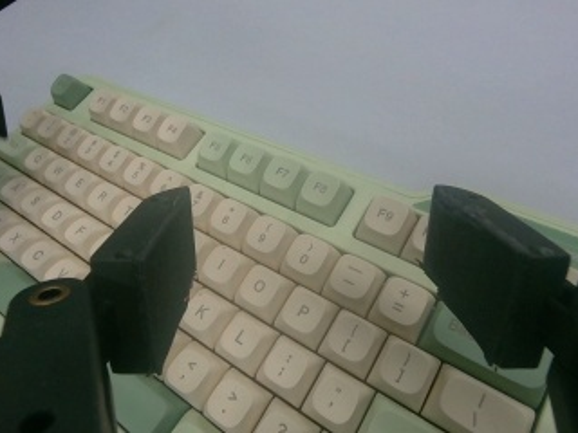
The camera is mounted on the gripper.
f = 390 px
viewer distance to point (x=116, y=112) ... 20.9 cm
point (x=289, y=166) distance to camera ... 16.5 cm
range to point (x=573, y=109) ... 20.9 cm
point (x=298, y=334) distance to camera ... 13.6 cm
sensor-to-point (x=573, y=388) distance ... 6.5 cm
